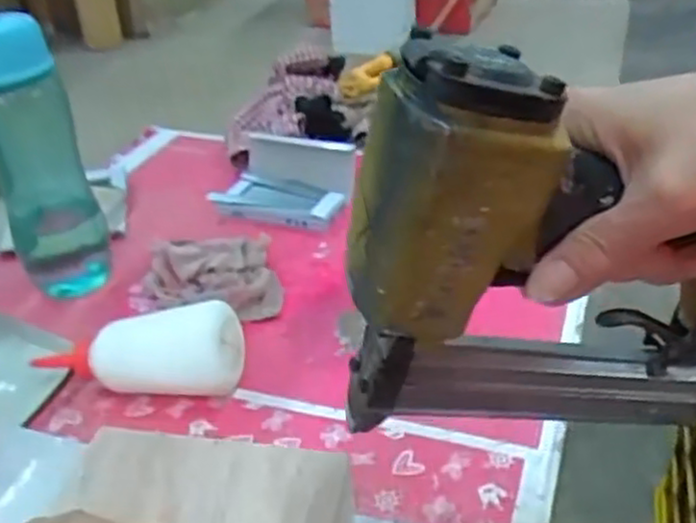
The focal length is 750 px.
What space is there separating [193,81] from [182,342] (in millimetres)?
940

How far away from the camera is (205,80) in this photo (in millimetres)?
1360

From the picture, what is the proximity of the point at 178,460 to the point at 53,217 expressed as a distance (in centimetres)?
39.6

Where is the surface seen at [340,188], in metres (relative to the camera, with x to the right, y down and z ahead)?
(-0.007, -0.074, 0.760)

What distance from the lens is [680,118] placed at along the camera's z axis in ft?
0.888

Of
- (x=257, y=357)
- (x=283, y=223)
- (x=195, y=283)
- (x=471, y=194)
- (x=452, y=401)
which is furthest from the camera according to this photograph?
(x=283, y=223)

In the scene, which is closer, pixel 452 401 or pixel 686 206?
pixel 686 206

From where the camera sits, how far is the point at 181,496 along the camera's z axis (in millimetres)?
328

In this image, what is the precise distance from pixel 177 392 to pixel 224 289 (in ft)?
0.354

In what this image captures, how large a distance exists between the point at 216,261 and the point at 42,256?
17.6 cm

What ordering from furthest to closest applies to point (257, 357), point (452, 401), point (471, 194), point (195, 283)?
1. point (195, 283)
2. point (257, 357)
3. point (452, 401)
4. point (471, 194)

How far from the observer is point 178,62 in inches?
53.15

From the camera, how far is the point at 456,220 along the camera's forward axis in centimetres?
25.2

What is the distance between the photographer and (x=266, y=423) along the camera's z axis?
0.508m

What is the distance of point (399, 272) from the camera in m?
0.265

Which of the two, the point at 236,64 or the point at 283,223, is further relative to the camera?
the point at 236,64

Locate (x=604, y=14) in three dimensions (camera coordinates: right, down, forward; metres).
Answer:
(0.466, -0.449, 1.357)

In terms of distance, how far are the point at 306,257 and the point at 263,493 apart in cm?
37.8

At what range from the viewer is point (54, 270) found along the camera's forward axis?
2.250ft

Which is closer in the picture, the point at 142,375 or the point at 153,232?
the point at 142,375

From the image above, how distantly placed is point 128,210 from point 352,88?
39.3 cm

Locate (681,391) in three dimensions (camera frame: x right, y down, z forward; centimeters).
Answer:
(16.2, 6.3, 36.2)

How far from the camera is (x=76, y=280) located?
2.205 ft
